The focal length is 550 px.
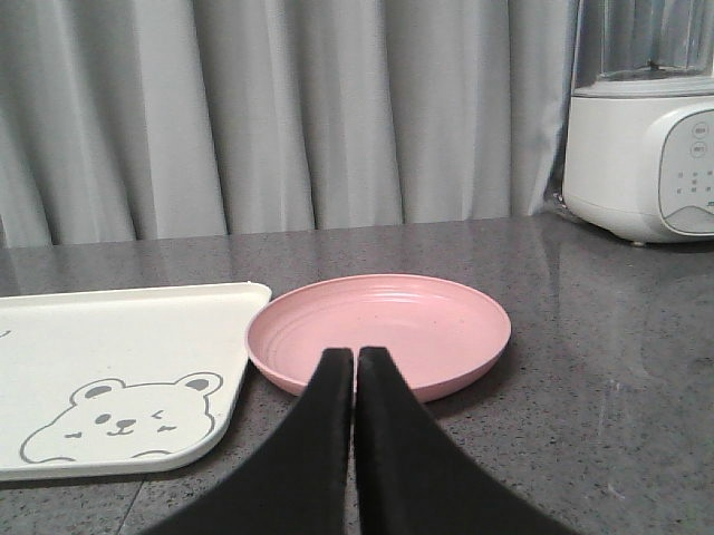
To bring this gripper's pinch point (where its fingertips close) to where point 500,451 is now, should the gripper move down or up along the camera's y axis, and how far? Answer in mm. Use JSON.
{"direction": "down", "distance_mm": 83}

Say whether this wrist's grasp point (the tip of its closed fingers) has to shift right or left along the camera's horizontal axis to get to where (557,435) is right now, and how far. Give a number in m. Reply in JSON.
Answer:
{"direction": "right", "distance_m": 0.117}

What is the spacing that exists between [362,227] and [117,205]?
0.346 m

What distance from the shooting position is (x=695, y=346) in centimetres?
41.2

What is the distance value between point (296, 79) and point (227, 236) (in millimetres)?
240

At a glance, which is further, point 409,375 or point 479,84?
point 479,84

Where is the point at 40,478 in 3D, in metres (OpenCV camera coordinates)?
(-0.176, 0.128, 0.312)

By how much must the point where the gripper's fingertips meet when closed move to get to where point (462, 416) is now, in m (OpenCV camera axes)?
(0.067, 0.073, 0.225)

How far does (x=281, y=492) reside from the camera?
66mm

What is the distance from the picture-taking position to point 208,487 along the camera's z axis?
297 mm

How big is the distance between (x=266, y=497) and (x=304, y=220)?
0.739 meters

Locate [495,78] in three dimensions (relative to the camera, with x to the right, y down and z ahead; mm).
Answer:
(188, -232, 743)

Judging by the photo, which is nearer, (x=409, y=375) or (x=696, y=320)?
(x=409, y=375)

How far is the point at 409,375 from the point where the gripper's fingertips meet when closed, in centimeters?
27.3

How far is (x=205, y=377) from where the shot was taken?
15.73 inches

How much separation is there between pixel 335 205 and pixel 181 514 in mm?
751

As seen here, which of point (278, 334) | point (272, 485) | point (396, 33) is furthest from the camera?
point (396, 33)

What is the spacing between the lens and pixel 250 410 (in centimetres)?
36.2

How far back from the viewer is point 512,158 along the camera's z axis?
78.6cm

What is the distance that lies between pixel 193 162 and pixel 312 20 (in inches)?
9.76

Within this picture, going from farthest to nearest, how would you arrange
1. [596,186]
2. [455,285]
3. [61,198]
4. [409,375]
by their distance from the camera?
[61,198] > [596,186] > [455,285] > [409,375]

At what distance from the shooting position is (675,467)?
293 mm

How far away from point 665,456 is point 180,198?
0.660m

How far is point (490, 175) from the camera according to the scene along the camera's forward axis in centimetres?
78.3

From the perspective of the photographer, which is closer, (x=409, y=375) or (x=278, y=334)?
(x=409, y=375)

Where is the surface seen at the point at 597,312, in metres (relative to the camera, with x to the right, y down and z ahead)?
(0.208, 0.053, 0.477)

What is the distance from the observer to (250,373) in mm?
407
